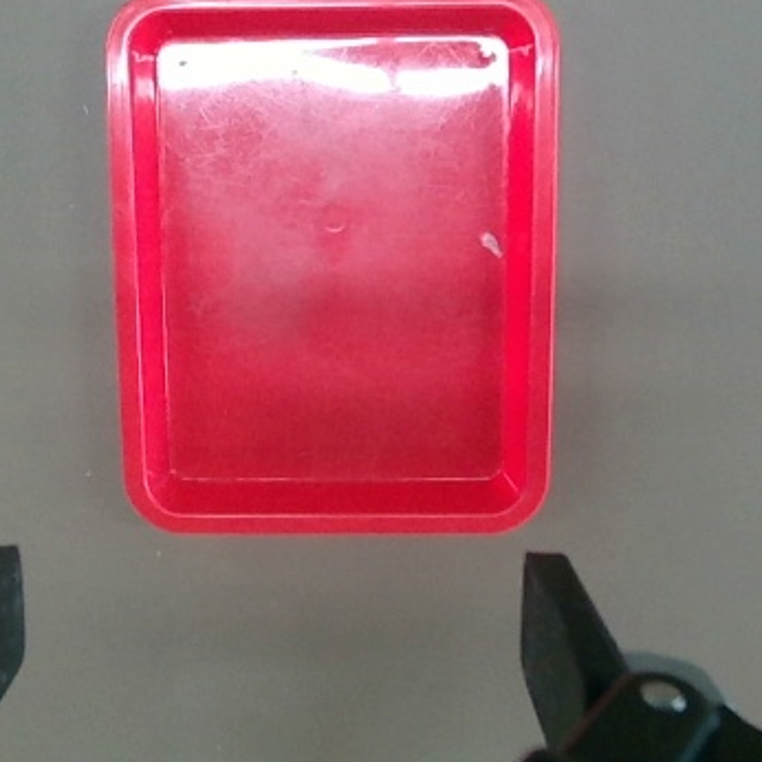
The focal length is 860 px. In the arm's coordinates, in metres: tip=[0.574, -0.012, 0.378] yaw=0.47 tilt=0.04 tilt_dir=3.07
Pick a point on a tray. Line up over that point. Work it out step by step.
Tray: at (333, 282)
Going straight down, the gripper lands at: (335, 296)
Gap right in the image ~ -0.001 m
Gap up in the image ~ 0.009 m
Image right, in the arm's axes = (cos(yaw), sin(yaw)) = (cos(0.47), sin(0.47)) = (0.892, 0.453)
Image up, in the arm's axes = (-sin(yaw), cos(yaw)) = (-0.453, 0.892)
Move = gap right * image right + gap up * image up = -0.001 * (0.892, 0.453) + 0.009 * (-0.453, 0.892) = (-0.005, 0.008) m
New position = tip + move = (0.574, -0.012) + (-0.005, 0.008) = (0.569, -0.004) m
Length of the move = sqrt((-0.005)**2 + 0.008**2) = 0.009 m
Lined up already (within 0.02 m)? 0.009 < 0.02, so yes
